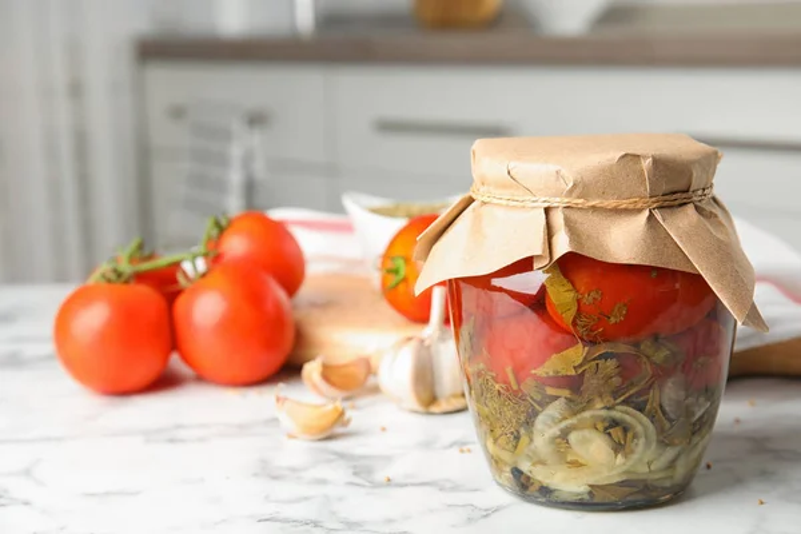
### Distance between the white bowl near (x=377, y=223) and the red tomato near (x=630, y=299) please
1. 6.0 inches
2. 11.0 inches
2

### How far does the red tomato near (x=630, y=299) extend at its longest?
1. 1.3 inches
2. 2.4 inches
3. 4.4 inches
2

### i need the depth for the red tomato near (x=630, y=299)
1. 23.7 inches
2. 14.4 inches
1

